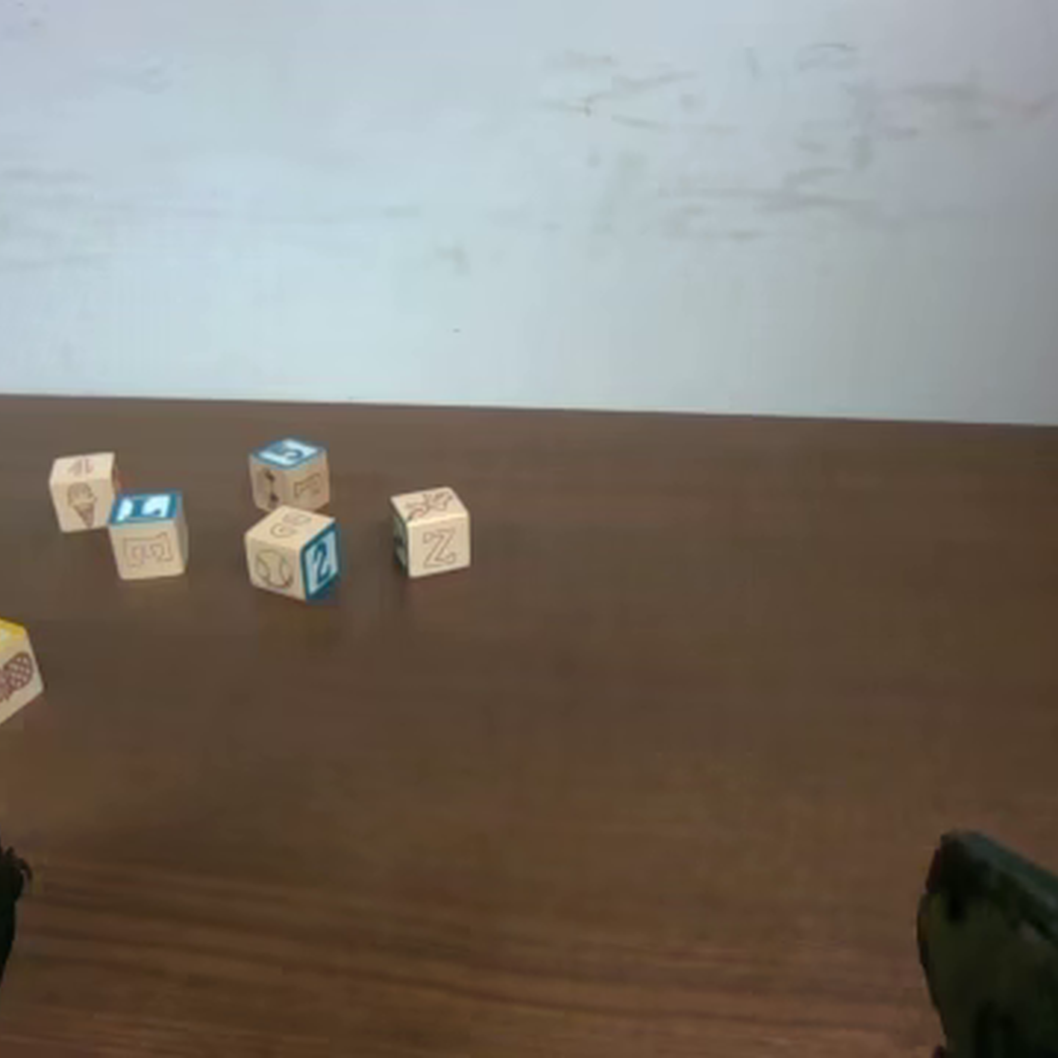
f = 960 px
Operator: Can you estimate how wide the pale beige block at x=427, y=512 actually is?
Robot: 3.5 cm
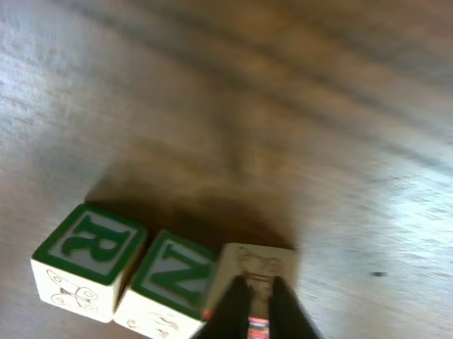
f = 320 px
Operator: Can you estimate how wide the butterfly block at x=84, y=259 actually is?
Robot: 3.2 cm
